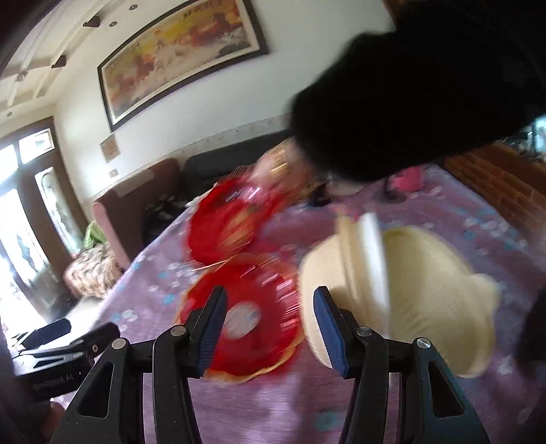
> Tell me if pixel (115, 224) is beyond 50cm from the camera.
Yes.
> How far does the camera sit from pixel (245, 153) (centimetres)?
~157.1cm.
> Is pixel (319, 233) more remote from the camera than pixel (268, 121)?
No.
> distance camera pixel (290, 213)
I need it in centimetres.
~48.6cm.
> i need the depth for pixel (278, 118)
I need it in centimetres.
~158.2cm.
